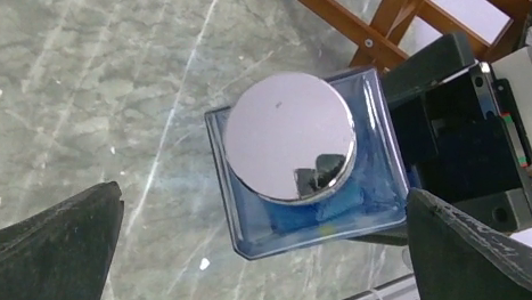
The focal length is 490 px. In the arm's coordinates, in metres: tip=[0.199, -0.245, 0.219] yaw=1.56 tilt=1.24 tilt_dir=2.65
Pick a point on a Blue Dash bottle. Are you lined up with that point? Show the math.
Blue Dash bottle: at (302, 139)
Spot straight below the gripper: (241, 194)
Offset right in the image ≈ -0.006 m (measured in the arm's xy plane; from this camera angle, the point appears right of the landing spot)
Offset up in the image ≈ 0.015 m
Image right, in the arm's axes = (cos(yaw), sin(yaw)) = (cos(1.56), sin(1.56)) = (0.011, 1.000)
Image up, in the arm's axes = (-sin(yaw), cos(yaw)) = (-1.000, 0.011)
Move = offset right × image right + offset up × image up = -0.006 × (0.011, 1.000) + 0.015 × (-1.000, 0.011) = (-0.015, -0.006) m
New position = tip + move = (0.199, -0.245) + (-0.015, -0.006) = (0.184, -0.251) m
Distance to move = √((-0.015)² + (-0.006)²) = 0.016 m
Lined up (within 0.02 m)? 0.016 < 0.02, so yes
